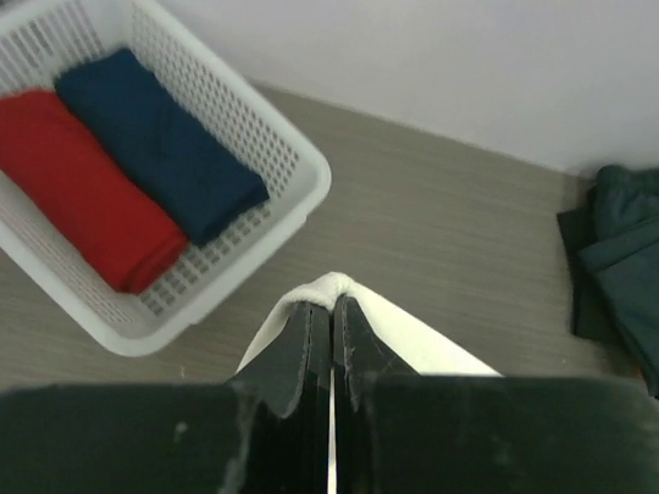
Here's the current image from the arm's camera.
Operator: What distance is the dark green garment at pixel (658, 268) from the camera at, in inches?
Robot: 21.4in
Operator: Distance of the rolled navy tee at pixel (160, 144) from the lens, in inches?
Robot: 19.8in
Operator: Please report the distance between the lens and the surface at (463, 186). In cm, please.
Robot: 62.6cm
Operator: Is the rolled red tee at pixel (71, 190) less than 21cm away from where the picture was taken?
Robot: no
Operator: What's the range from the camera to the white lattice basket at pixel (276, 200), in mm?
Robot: 547mm
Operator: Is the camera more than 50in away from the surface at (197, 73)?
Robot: no
